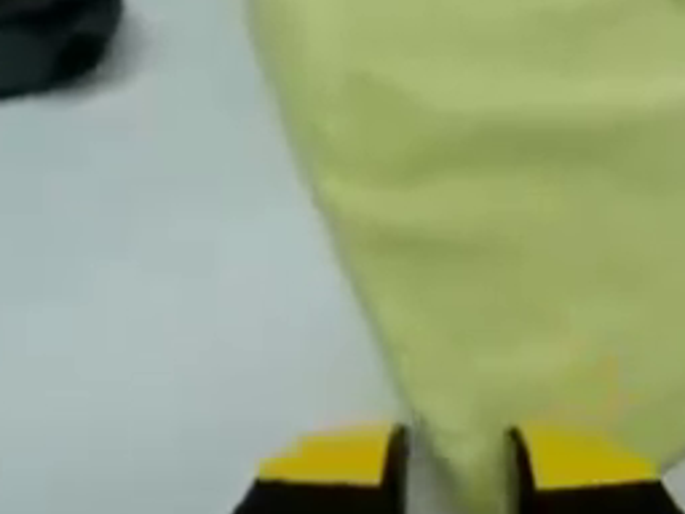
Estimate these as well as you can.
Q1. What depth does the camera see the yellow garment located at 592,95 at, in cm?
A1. 16.2 cm

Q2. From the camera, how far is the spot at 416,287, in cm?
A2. 14.3 cm

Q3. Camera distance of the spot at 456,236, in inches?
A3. 5.8 in

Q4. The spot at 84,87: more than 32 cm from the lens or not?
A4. No

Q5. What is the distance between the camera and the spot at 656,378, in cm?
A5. 12.6 cm

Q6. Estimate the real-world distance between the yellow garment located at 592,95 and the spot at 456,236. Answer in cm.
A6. 6.8 cm

